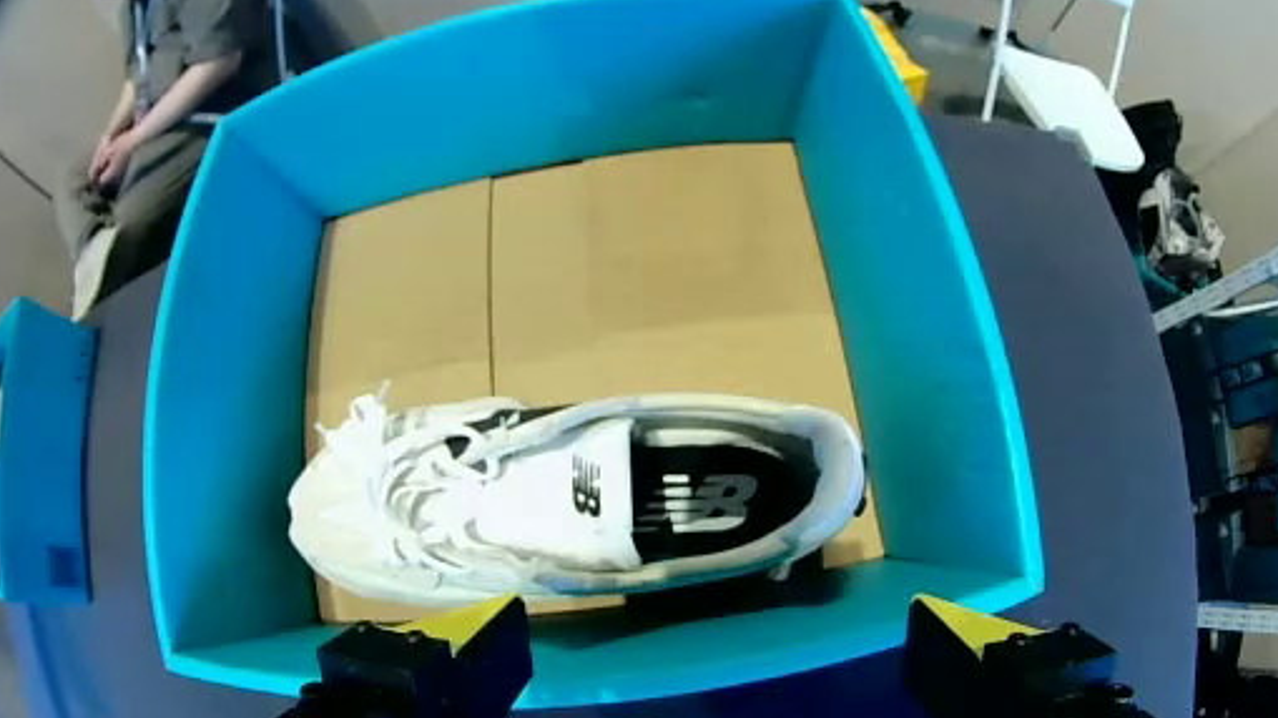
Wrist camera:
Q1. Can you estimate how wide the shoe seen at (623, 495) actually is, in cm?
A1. 6.8

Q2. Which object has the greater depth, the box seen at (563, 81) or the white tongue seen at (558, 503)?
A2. box

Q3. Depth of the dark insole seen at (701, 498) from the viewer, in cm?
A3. 24.4

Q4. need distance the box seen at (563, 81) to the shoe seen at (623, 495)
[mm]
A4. 234

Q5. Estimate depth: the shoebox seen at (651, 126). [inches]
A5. 11.9

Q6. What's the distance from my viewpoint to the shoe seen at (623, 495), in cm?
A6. 17.5

